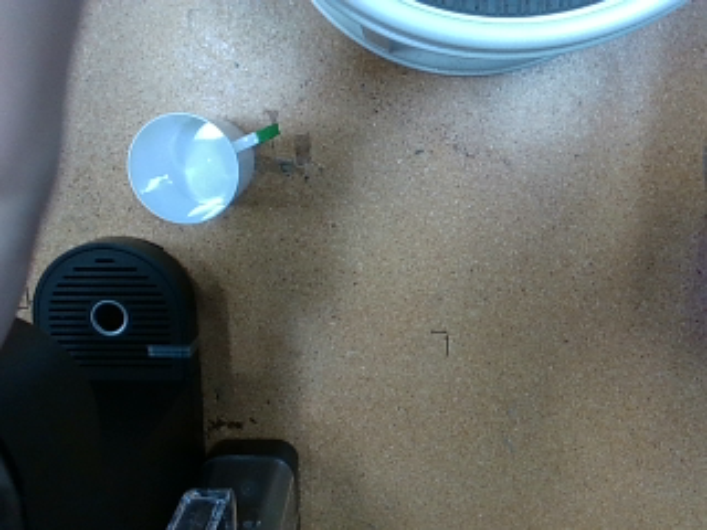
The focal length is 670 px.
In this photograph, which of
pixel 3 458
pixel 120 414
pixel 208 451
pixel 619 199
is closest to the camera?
pixel 3 458

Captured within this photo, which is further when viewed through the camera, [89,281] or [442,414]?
[442,414]

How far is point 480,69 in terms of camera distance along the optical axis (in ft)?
1.51

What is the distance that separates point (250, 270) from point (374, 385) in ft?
0.46

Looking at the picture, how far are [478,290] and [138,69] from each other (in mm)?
310

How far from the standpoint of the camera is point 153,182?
1.626ft

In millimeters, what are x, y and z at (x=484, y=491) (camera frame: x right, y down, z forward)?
(102, 194, 579)

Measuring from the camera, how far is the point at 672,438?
564 millimetres

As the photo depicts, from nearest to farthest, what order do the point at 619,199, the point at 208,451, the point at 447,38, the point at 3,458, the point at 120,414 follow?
1. the point at 3,458
2. the point at 447,38
3. the point at 120,414
4. the point at 619,199
5. the point at 208,451

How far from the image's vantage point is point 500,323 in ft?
1.79

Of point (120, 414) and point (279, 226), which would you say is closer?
point (120, 414)

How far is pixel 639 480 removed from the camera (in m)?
0.57

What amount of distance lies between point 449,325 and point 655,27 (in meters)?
0.27

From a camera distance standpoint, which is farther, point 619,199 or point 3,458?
point 619,199

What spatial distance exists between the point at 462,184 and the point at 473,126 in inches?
1.73

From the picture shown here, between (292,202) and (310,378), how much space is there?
5.82 inches

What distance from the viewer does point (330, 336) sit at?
55.1 centimetres

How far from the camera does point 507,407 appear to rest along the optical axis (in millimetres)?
561

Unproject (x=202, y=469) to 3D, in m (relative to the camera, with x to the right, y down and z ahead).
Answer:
(-0.130, 0.164, 0.543)

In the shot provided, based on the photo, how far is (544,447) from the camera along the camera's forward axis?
1.864 ft

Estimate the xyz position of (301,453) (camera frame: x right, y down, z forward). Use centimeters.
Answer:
(-5.4, 16.2, 57.5)

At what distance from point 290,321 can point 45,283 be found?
187mm

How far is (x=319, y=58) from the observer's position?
50.4cm
